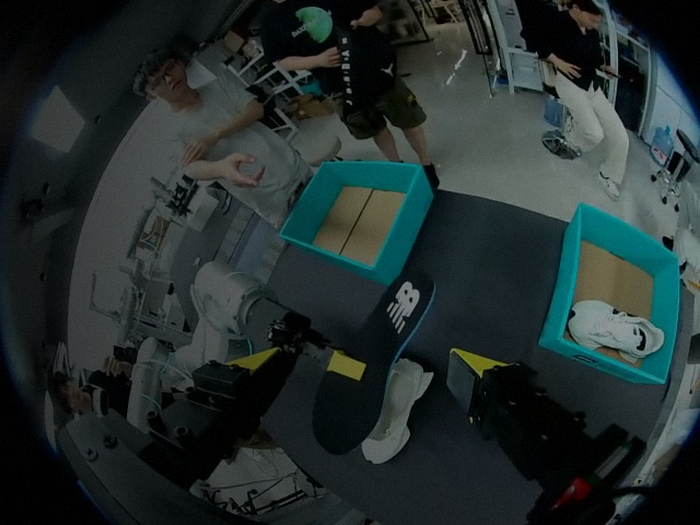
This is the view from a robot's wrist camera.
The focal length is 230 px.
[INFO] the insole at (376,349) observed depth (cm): 25.0
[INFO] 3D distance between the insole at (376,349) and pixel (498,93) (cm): 283.6
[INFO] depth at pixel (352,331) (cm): 61.4
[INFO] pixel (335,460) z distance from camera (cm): 48.5
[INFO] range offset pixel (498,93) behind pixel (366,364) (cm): 140.0
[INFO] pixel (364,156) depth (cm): 209.7
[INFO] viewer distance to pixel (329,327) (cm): 65.2
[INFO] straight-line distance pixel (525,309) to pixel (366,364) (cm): 40.8
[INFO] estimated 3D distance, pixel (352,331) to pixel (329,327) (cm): 8.2
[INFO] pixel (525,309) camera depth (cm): 43.1
